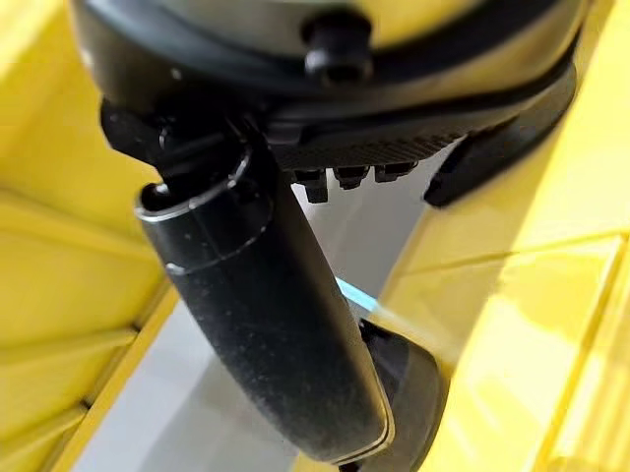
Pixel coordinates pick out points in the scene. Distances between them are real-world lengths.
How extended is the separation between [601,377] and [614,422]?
0.023 m

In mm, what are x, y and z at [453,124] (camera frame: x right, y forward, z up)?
(28, 59, 24)

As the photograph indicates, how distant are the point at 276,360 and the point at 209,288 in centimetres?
2.0

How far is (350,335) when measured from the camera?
0.068m

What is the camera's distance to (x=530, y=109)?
0.306 metres

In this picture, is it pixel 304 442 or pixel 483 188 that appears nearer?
pixel 304 442

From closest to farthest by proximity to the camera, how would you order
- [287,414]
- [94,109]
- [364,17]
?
[364,17]
[287,414]
[94,109]

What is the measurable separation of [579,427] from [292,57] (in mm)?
222

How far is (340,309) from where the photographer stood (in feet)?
0.214

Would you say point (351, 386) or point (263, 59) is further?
point (351, 386)

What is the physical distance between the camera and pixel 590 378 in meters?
0.164

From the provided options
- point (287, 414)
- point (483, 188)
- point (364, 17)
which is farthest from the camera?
point (483, 188)

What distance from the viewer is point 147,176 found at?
0.328 meters

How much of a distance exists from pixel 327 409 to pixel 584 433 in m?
0.176

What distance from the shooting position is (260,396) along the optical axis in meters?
0.064

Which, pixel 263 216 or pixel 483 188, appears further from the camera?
pixel 483 188

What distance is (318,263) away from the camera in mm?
62

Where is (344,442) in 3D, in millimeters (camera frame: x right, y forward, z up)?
(8, 75, -50)

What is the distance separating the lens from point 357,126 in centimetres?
5.8

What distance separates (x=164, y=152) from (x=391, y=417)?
9.4cm

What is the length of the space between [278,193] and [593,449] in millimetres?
215

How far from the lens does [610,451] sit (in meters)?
0.150

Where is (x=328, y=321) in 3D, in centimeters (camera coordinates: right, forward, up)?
(0.3, 6.2, -1.6)
